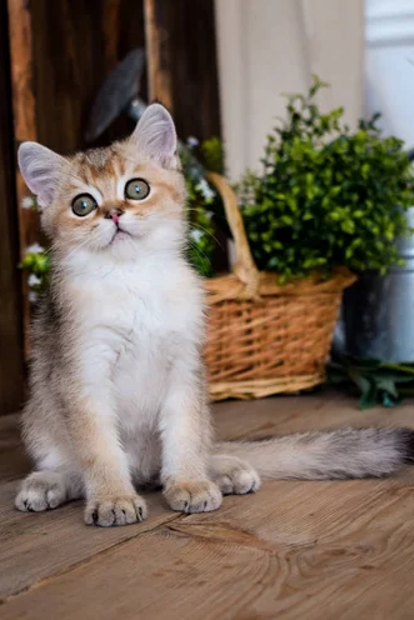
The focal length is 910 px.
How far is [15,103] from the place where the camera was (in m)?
2.69

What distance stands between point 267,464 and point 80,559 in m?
0.55

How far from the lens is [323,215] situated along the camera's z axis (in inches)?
105

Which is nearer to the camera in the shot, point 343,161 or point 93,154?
point 93,154

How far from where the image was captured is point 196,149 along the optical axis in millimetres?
3484

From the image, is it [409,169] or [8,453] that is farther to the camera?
[409,169]

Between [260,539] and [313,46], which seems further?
[313,46]

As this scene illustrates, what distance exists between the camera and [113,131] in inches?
121

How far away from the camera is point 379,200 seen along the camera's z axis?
2691 mm

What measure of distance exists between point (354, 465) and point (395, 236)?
4.54ft

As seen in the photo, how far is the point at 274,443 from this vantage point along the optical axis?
5.88 feet

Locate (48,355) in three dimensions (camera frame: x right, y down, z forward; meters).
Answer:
(-0.30, 0.09, 1.72)

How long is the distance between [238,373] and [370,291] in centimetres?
55

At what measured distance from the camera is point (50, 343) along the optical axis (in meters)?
1.70

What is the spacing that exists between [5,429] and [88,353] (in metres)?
1.00

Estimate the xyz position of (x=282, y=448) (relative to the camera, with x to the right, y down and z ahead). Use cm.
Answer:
(15, 27, 176)

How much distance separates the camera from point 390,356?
2.95 meters

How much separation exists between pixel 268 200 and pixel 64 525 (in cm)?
147

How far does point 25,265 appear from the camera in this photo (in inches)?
101

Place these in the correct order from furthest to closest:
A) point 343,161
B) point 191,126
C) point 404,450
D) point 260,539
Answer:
point 191,126, point 343,161, point 404,450, point 260,539

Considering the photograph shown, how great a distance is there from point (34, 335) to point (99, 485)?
1.37 feet

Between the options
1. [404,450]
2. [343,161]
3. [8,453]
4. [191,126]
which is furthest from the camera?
[191,126]

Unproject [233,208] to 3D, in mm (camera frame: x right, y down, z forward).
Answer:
(73, -284, 2549)
